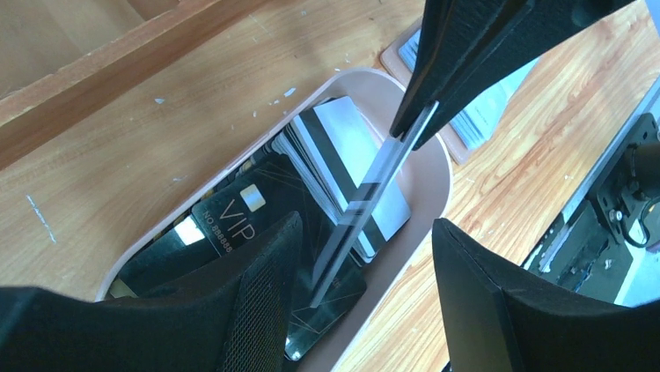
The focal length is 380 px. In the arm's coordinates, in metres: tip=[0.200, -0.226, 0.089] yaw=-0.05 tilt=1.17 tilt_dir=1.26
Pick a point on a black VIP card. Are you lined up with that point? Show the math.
Black VIP card: at (267, 193)
Where the gripper would land, going straight down: (312, 228)
Gap right in the picture ≈ -0.026 m
Gap up in the picture ≈ 0.015 m
Picture right, in the arm's axes = (cos(yaw), sin(yaw)) = (cos(-0.05), sin(-0.05)) = (0.999, -0.050)
Picture up, in the arm's axes = (-sin(yaw), cos(yaw)) = (0.050, 0.999)
Move = gap right · picture right + gap up · picture up = -0.026 · (0.999, -0.050) + 0.015 · (0.050, 0.999) = (-0.025, 0.016) m
Goal = tip + move = (0.200, -0.226) + (-0.025, 0.016) = (0.175, -0.210) m
Distance to move = √((-0.025)² + 0.016²) = 0.030 m
Lined up (within 0.02 m)? 0.030 ≥ 0.02, so no
